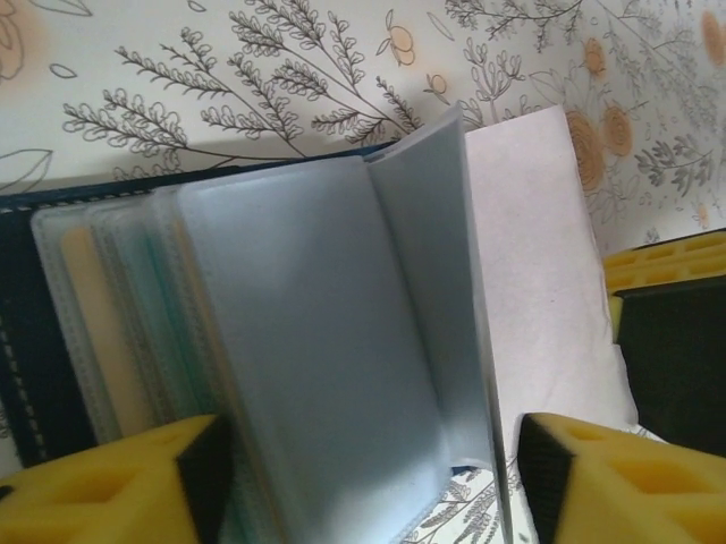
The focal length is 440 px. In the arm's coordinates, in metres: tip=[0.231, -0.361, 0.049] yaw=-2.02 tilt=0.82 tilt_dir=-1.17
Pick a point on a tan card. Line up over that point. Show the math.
Tan card: at (96, 341)
Spot straight below the gripper: (339, 423)
Error right in the image: about -0.051 m
Error up in the image: about 0.020 m
Image right, in the arm's axes = (cos(yaw), sin(yaw)) = (cos(-2.02), sin(-2.02)) = (-0.434, -0.901)
Image up, in the arm's axes = (-sin(yaw), cos(yaw)) = (0.901, -0.434)
Move = error right * image right + error up * image up = -0.051 * (-0.434, -0.901) + 0.020 * (0.901, -0.434) = (0.040, 0.037) m
Target = tip + move = (0.231, -0.361) + (0.040, 0.037) = (0.271, -0.324) m
Length of the move = sqrt(0.040^2 + 0.037^2) = 0.054 m
Lined up before moving (within 0.02 m)? 0.054 >= 0.02, so no
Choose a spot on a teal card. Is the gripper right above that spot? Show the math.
Teal card: at (165, 329)
Spot straight below the gripper: (339, 423)
Error right in the image: about -0.039 m
Error up in the image: about 0.022 m
Image right, in the arm's axes = (cos(yaw), sin(yaw)) = (cos(-2.02), sin(-2.02)) = (-0.434, -0.901)
Image up, in the arm's axes = (-sin(yaw), cos(yaw)) = (0.901, -0.434)
Move = error right * image right + error up * image up = -0.039 * (-0.434, -0.901) + 0.022 * (0.901, -0.434) = (0.037, 0.026) m
Target = tip + move = (0.231, -0.361) + (0.037, 0.026) = (0.268, -0.335) m
Length of the move = sqrt(0.037^2 + 0.026^2) = 0.045 m
Lined up (within 0.02 m)? 0.045 >= 0.02, so no
